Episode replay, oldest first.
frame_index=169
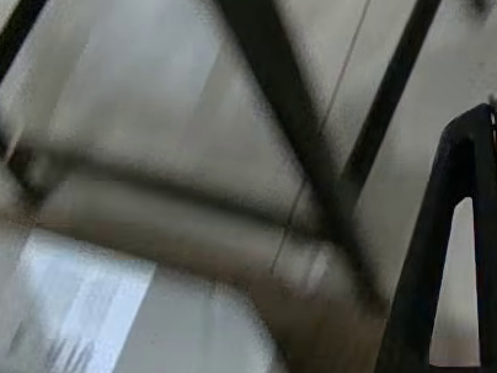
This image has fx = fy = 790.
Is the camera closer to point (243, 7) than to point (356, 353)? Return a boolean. True
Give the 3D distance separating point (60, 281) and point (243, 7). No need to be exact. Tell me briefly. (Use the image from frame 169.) Approximately 0.25 m.
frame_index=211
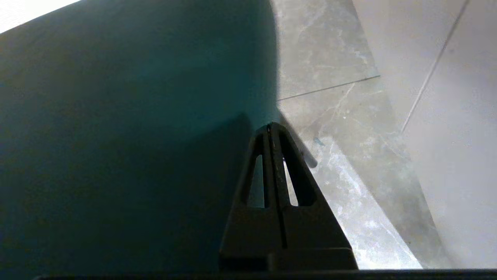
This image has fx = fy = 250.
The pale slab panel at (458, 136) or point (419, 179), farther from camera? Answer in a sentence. The more distant is point (419, 179).
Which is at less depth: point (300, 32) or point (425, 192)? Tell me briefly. Should be point (425, 192).
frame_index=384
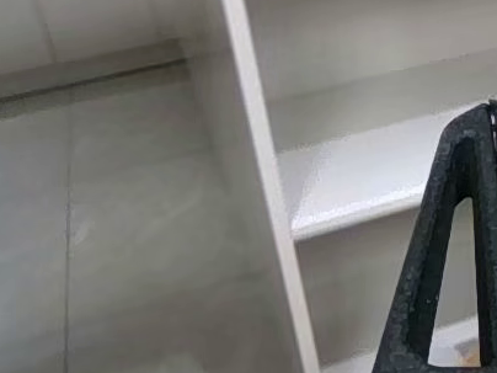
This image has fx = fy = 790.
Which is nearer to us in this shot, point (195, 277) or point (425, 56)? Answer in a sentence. I'd say point (425, 56).
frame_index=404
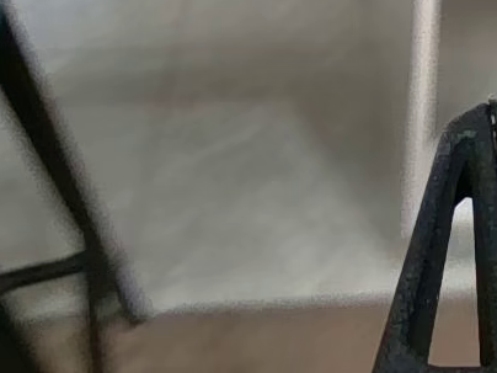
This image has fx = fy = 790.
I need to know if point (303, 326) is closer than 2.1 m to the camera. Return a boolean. True
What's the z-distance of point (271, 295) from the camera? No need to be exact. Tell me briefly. Somewhere near 1.02 m.
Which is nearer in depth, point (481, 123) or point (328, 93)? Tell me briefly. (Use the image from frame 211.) point (481, 123)
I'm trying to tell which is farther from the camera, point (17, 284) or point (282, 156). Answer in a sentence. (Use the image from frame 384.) Point (17, 284) sits farther back.
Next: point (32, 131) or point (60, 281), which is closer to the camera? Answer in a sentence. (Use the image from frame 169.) Point (60, 281) is closer to the camera.
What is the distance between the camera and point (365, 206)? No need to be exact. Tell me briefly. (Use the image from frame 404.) About 1.12 m.
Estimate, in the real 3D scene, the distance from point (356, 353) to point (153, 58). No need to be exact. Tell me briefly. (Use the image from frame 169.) Around 0.43 m.
